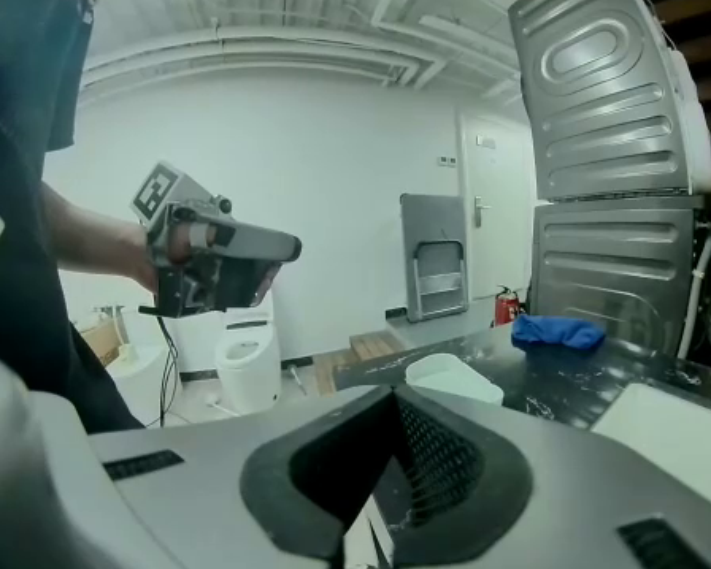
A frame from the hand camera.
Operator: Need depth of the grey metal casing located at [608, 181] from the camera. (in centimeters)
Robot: Close to 39.4 centimeters.
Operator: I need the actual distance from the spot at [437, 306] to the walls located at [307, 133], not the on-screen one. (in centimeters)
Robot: I'd say 187.5 centimeters.
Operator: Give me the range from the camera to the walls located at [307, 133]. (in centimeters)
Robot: 177.4 centimeters from the camera.
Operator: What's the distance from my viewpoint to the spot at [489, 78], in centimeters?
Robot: Close to 176.4 centimeters.
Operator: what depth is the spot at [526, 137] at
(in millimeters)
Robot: Somewhere near 2237 millimeters.
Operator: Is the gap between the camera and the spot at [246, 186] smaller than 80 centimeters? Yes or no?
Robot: no
